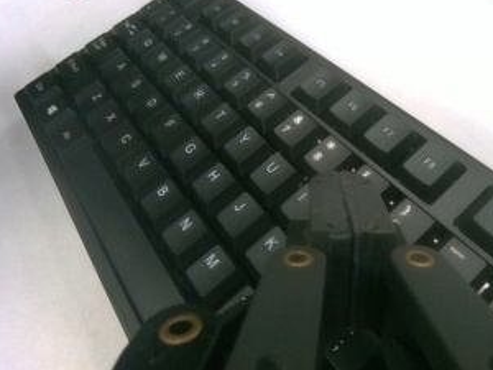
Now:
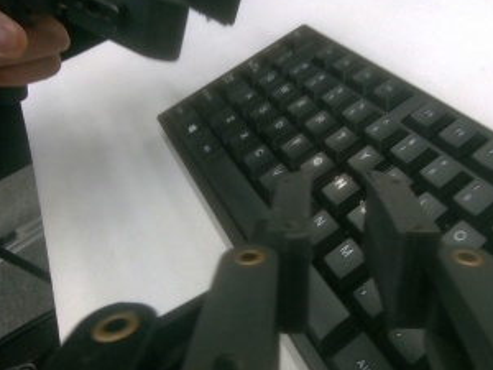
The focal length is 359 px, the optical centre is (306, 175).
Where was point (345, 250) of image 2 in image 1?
[211, 260]
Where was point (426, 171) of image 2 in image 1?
[310, 157]
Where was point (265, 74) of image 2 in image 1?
[142, 38]
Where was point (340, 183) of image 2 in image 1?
[213, 175]
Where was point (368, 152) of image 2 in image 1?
[249, 134]
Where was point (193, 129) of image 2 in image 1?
[52, 110]
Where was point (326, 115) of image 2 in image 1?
[206, 89]
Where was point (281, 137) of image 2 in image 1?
[153, 118]
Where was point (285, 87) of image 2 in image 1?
[163, 55]
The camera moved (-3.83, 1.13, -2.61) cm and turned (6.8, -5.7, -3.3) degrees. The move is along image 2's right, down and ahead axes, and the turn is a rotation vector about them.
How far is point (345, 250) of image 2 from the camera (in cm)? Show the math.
In image 1: (211, 260)
Lens distortion: small
Corrected for the turn = (211, 260) rotated by (-6.8, 5.7, 3.3) degrees = (240, 299)
Shift in x = 240 − 345 = -105 px
Pixels from centre = 240 − 306 = -66 px
Depth = (focal length × move right − pixels from centre × move ahead) ÷ shift = (359 × (-3.83) − (-66) × (-2.61)) ÷ (-105) = (-1374.97 − 172.26) ÷ (-105) = -1547.23 ÷ (-105) = 14.7 cm
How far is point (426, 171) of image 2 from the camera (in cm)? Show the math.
In image 1: (310, 157)
Lens distortion: small
Corrected for the turn = (310, 157) rotated by (-6.8, 5.7, 3.3) degrees = (346, 201)
Shift in x = 346 − 426 = -80 px
Pixels from centre = 346 − 306 = 40 px
Depth = (focal length × move right − pixels from centre × move ahead) ÷ shift = (359 × (-3.83) − 40 × (-2.61)) ÷ (-80) = (-1374.97 − (-104.4)) ÷ (-80) = -1270.57 ÷ (-80) = 15.9 cm
